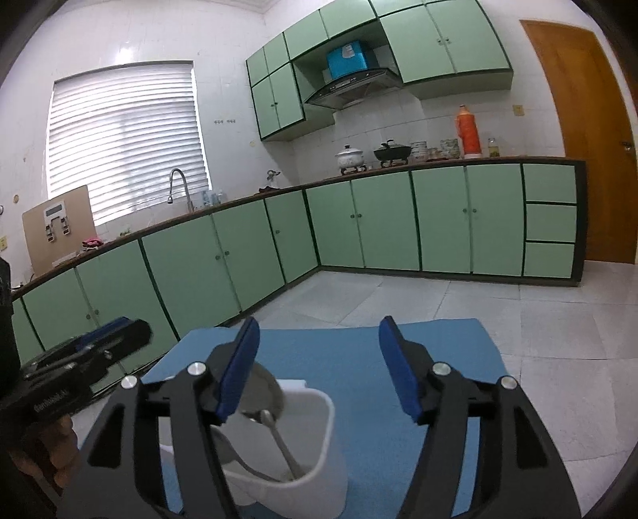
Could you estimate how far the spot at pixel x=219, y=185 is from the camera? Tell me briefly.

About 1.96 m from the camera.

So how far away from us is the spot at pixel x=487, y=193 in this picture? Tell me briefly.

1.14 m, roughly.

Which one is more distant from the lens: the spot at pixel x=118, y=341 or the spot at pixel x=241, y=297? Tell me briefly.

the spot at pixel x=241, y=297

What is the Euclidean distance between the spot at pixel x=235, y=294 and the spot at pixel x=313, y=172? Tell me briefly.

approx 1.60 m

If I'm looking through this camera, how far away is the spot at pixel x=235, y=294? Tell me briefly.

Looks like 1.55 m.

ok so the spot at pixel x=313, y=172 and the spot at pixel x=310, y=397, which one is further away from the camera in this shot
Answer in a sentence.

The farther one is the spot at pixel x=313, y=172.

